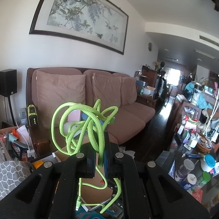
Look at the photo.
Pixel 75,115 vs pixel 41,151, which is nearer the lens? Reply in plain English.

That would be pixel 41,151.

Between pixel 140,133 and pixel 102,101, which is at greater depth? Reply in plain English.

The more distant is pixel 140,133.

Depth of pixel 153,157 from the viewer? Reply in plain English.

Somewhere near 4.4 ft.

